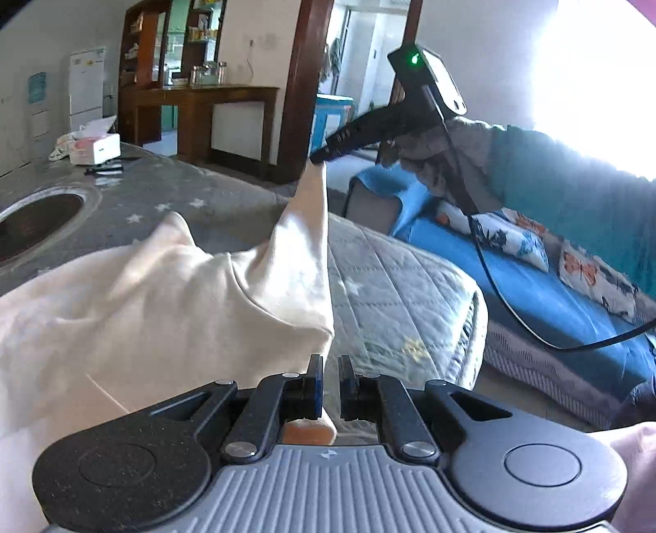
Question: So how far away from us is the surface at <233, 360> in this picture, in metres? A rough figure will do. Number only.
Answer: 0.19

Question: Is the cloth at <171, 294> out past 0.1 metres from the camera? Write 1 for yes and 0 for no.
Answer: 1

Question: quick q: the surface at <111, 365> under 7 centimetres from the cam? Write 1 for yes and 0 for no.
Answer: 0

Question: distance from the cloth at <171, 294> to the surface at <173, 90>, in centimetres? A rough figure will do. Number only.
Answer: 183

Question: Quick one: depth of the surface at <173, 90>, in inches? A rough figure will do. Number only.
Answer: 54

